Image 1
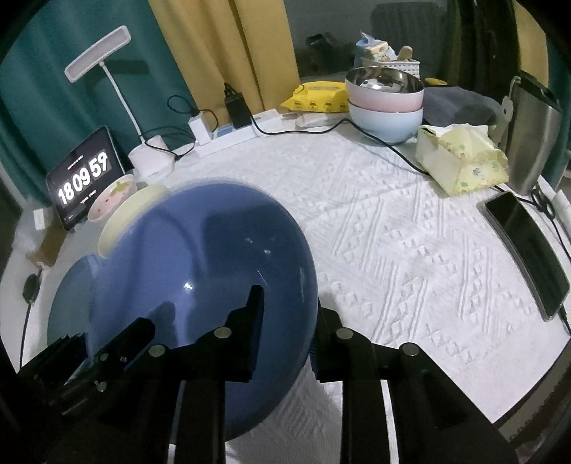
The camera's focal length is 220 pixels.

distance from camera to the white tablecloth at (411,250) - 18 centimeters
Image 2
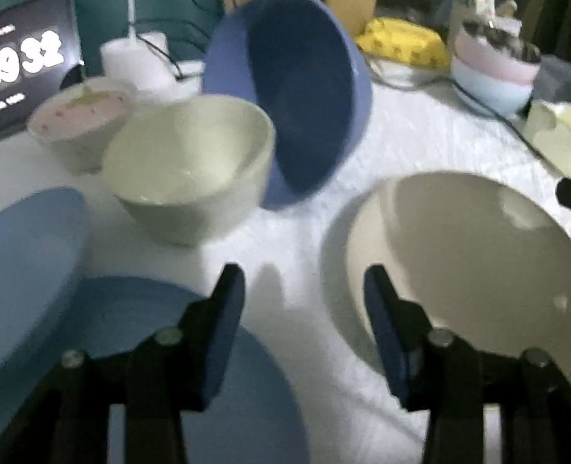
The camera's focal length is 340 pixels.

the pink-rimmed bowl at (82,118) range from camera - 31 centimeters
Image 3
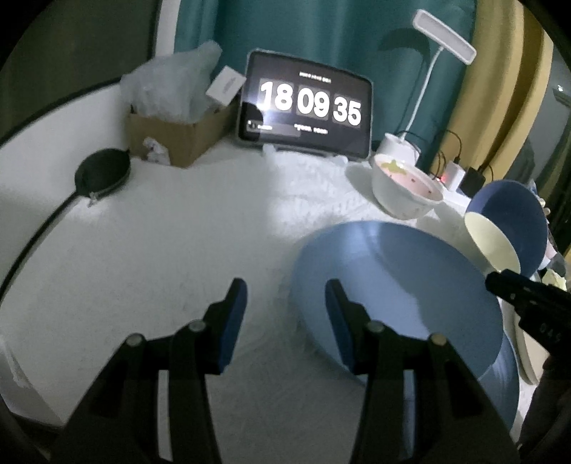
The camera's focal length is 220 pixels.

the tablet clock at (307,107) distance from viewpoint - 33 centimeters
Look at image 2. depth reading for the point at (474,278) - 21 centimeters
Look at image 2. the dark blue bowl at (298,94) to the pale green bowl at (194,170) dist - 11 centimeters
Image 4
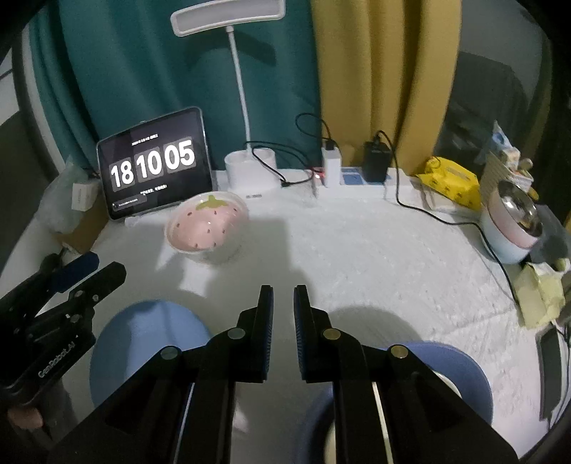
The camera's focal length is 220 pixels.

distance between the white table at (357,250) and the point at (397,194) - 12 centimeters
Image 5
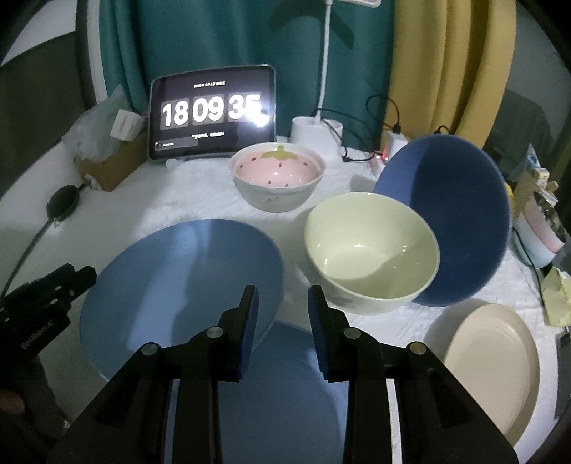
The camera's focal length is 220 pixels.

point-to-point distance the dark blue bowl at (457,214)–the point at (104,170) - 51 centimeters
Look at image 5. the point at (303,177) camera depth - 31 centimeters
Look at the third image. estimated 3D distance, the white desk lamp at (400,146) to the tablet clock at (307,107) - 19 centimeters
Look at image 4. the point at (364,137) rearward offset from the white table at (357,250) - 5 centimeters
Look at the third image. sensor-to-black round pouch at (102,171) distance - 20 centimeters
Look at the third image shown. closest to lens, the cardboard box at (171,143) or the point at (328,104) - the cardboard box at (171,143)
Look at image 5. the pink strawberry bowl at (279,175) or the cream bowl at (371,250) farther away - the pink strawberry bowl
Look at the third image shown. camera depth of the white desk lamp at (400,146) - 36 centimeters
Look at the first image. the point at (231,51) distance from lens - 32 centimeters
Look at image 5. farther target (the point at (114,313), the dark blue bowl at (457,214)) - the dark blue bowl at (457,214)
